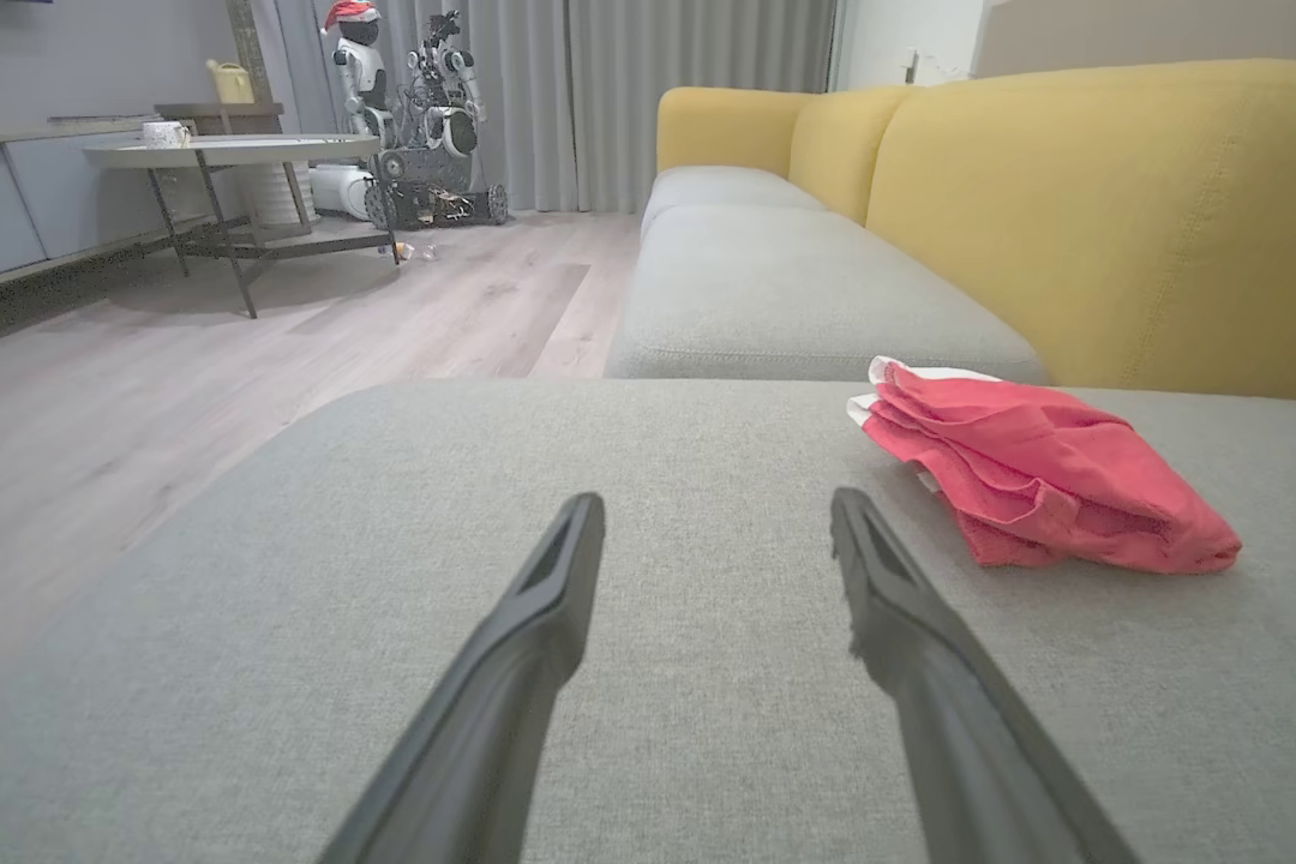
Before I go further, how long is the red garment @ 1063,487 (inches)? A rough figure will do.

6 inches

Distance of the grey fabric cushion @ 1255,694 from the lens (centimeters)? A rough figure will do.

25 centimeters

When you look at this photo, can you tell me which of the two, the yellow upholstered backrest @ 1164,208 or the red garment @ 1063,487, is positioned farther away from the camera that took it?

the yellow upholstered backrest

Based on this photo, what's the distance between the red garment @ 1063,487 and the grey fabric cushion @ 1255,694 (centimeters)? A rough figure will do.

12 centimeters

